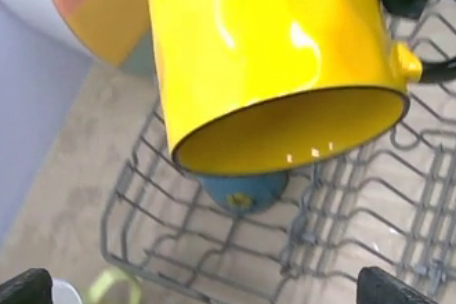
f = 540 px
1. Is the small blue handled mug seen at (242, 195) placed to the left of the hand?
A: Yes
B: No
B
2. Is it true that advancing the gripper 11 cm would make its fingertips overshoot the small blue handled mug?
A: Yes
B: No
B
